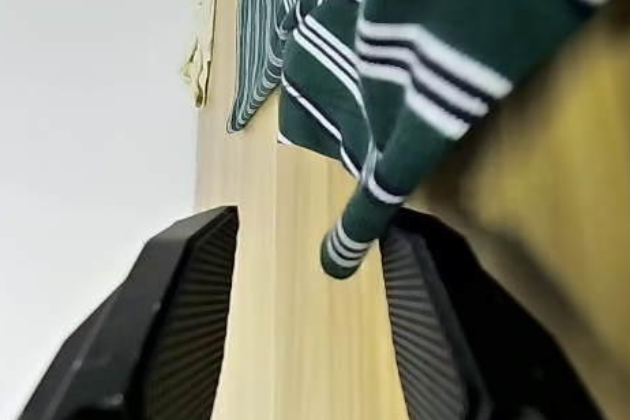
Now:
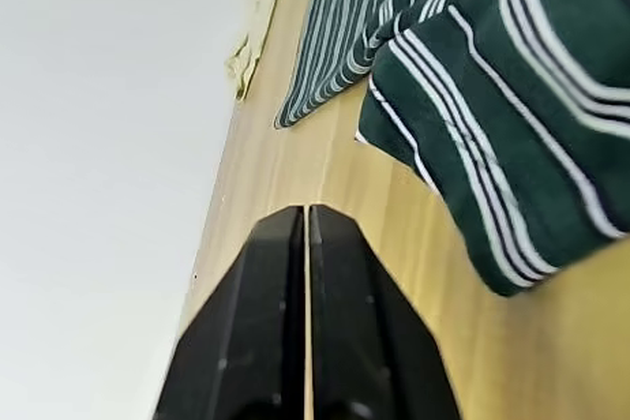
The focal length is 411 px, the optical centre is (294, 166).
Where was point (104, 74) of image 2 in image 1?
[56, 97]
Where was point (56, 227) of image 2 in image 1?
[37, 261]
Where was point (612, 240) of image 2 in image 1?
moved
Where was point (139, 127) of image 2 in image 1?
[104, 145]
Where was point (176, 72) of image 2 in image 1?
[131, 82]
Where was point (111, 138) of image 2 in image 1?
[76, 161]
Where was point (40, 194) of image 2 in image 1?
[13, 231]
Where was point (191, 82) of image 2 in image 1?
[149, 89]
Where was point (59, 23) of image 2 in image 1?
out of view
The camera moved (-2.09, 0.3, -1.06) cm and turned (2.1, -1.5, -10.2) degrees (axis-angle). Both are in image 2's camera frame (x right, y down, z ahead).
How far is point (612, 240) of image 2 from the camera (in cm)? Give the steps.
In image 1: it moved, so can't triangulate
Depth by eye ≈ 9.5 cm
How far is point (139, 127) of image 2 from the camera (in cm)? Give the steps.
In image 1: (104, 145)
Lens distortion: small
With the camera's turn undone = (104, 145) rotated by (-2.1, 1.5, 10.2) degrees = (123, 128)
Parallax in x = 123 - 139 = -16 px
Pixels from centre = 123 - 294 = -171 px
Depth = (focal length · move right - pixels from centre · move ahead) / parallax = (411 · (-2.09) - (-171) · (-1.06)) / (-16) = (-858.99 - 181.26) / (-16) = -1040.25 / (-16) = 65.0 cm
